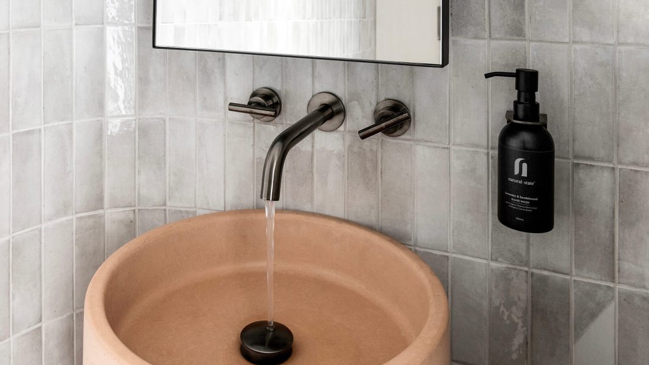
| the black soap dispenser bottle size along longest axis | 7 in. |
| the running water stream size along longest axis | 6 in. |
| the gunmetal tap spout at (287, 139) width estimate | 1 in. |
